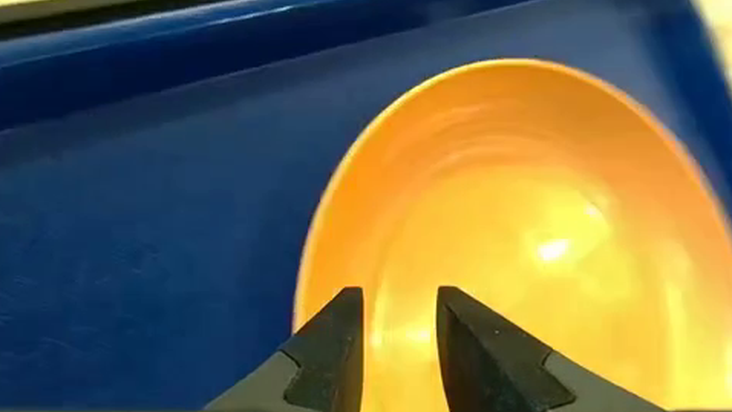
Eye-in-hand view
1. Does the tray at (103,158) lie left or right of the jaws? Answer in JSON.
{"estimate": "left"}
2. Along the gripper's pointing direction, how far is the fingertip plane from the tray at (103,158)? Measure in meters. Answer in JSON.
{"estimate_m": 0.094}
